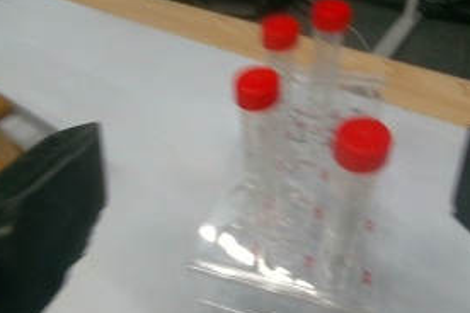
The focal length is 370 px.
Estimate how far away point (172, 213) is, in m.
0.265
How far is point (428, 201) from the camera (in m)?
0.261
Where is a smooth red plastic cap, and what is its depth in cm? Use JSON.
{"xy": [331, 9], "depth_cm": 20.6}
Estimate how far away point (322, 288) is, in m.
0.150
